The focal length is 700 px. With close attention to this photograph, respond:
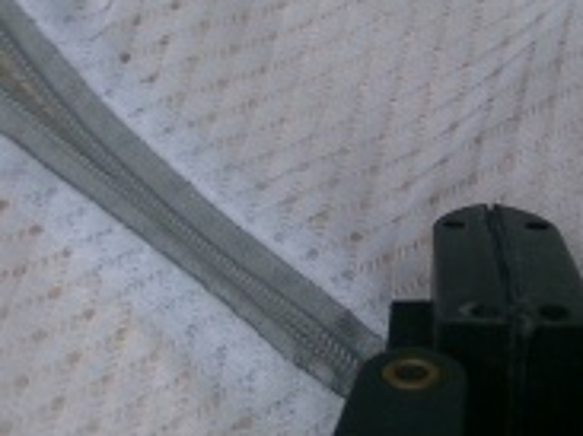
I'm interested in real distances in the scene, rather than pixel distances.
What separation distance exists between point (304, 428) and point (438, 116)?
61 mm

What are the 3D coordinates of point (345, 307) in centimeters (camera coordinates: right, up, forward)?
(0.9, -1.4, 11.3)

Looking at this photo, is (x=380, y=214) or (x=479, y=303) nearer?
(x=479, y=303)

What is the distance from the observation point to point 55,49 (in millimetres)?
127

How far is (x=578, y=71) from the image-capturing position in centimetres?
11.9

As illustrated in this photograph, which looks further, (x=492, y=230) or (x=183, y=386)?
(x=183, y=386)

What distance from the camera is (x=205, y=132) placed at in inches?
4.85

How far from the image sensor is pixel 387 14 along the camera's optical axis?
129mm

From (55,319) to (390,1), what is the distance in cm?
8.1

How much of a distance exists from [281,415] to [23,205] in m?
0.060

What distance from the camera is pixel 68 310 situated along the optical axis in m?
0.119

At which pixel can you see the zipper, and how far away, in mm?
(68, 132), 126 mm

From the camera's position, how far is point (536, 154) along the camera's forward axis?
11.6cm

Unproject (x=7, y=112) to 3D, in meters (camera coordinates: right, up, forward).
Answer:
(-0.047, 0.018, 0.127)

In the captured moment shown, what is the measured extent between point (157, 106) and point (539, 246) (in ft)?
0.235

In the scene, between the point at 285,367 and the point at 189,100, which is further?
the point at 189,100

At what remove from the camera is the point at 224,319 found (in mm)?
114

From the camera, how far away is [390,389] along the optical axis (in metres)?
0.067
